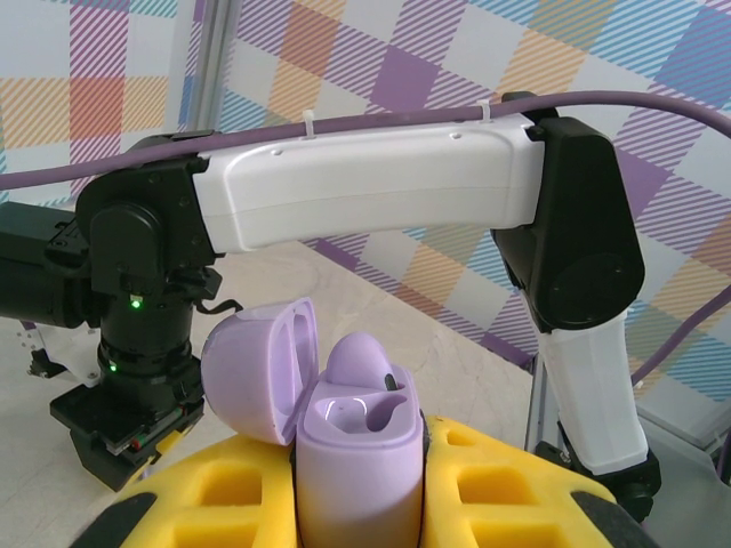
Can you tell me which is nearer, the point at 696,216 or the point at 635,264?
the point at 635,264

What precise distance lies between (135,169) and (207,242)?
0.163ft

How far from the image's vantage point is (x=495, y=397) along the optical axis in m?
0.627

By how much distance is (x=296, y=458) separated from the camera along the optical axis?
0.246ft

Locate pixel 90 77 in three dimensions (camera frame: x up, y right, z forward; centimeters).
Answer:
(27.5, -37.2, 61.5)

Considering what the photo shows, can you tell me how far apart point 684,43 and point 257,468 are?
0.703m

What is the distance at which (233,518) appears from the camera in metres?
0.063

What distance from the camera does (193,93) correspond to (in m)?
0.805

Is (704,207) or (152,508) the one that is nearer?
(152,508)

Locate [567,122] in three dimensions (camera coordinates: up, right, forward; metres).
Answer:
(0.077, 0.105, 0.224)

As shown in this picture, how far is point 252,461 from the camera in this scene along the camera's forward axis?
0.254 ft

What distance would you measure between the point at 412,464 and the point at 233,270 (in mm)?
616

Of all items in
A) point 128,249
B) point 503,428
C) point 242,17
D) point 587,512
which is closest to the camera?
point 587,512

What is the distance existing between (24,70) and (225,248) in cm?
49.9

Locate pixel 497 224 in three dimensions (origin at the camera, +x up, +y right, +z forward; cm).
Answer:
(2.8, 7.7, 24.8)

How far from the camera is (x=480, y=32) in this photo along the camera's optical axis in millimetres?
626

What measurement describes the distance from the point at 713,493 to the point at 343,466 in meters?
0.801

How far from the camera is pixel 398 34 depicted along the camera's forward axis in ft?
2.197

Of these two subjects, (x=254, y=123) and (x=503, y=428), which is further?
(x=254, y=123)

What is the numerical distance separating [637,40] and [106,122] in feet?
2.450

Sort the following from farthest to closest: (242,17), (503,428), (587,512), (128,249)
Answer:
1. (242,17)
2. (503,428)
3. (128,249)
4. (587,512)

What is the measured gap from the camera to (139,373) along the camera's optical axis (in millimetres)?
296

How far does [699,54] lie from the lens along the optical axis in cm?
54.3
